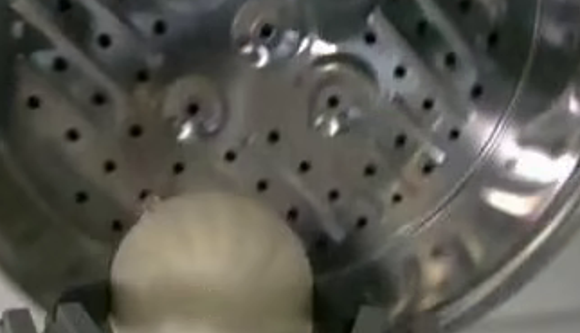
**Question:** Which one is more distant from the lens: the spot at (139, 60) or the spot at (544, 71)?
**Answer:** The spot at (544, 71).

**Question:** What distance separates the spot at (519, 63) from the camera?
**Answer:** 33.1 cm.

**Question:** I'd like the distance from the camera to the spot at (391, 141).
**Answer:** 32.9 cm.

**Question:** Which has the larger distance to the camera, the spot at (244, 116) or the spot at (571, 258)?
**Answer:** The spot at (571, 258).

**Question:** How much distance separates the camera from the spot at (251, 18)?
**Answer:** 28.6 cm.

